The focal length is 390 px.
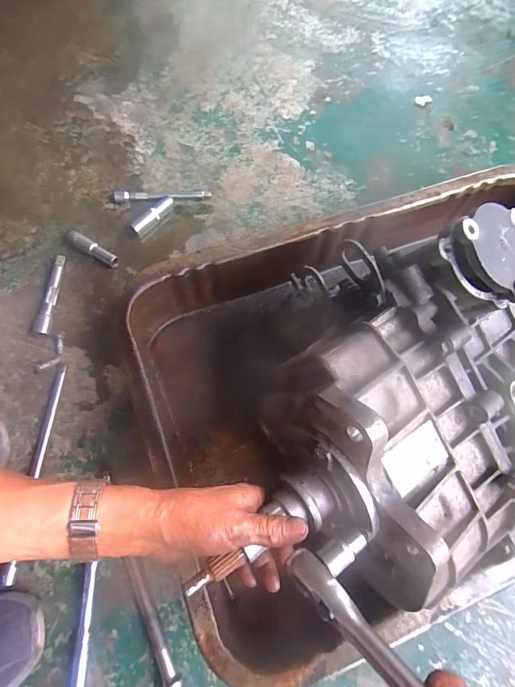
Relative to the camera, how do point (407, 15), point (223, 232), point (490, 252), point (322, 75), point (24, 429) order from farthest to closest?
point (407, 15) → point (322, 75) → point (223, 232) → point (24, 429) → point (490, 252)

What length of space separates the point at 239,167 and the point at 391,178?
10.33 inches

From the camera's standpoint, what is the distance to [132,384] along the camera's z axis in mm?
420

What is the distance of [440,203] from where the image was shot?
1.753 feet

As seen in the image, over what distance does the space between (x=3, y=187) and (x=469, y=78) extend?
2.928 ft

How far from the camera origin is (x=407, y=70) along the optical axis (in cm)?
76.5

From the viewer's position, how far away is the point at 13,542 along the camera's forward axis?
0.262 m

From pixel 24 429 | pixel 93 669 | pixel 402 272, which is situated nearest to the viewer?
pixel 402 272

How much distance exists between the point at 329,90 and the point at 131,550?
31.95 inches

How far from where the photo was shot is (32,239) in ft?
1.928

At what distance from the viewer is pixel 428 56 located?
0.779m

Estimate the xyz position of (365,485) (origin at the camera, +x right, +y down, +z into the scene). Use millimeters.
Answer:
(82, 108, 294)

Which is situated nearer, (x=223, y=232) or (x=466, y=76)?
(x=223, y=232)

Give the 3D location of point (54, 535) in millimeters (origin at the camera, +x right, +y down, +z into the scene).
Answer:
(-140, 133, 267)

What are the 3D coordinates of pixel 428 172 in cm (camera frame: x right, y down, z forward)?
(30.1, -30.1, 68.0)

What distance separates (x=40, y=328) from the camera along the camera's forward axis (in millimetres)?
516

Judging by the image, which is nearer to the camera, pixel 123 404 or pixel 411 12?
pixel 123 404

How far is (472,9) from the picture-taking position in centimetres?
83.3

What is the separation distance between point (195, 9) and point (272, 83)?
259 millimetres

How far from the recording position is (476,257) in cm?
30.8

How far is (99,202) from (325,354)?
1.637 feet

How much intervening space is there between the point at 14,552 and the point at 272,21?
985 millimetres

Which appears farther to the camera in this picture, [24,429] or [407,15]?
[407,15]
